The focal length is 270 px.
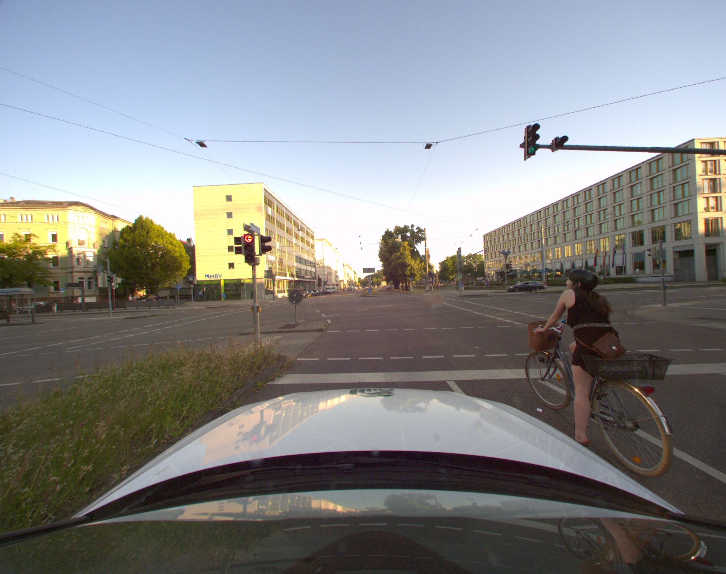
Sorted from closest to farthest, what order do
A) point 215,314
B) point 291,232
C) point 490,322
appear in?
point 490,322 < point 215,314 < point 291,232

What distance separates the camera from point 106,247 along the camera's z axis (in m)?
49.5

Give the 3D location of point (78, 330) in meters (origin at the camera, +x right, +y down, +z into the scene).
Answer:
(-15.70, 2.42, 14.74)

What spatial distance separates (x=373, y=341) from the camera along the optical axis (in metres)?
7.85

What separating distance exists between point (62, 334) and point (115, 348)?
8563 millimetres

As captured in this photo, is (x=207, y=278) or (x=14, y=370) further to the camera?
(x=207, y=278)

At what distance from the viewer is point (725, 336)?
7.46 meters

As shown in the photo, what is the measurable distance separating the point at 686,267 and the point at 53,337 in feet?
251

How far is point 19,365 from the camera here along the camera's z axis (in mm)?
7423

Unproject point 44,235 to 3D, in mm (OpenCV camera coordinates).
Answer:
(-51663, -7806, 43394)

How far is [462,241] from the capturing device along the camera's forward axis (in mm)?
26068

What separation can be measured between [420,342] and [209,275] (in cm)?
5661

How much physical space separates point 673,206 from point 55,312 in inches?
3609

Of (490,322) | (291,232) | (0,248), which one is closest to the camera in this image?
(490,322)

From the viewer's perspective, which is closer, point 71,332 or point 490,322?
point 490,322

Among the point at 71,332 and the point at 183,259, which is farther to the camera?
the point at 183,259

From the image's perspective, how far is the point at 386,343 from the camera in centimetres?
745

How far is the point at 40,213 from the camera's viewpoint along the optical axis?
142 ft

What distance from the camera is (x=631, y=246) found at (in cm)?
5517

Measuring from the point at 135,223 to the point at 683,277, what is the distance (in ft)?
310

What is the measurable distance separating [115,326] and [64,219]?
46522mm

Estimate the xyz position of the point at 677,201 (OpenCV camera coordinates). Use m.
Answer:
(53.18, -14.25, 46.68)

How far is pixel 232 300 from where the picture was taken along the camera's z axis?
156 feet
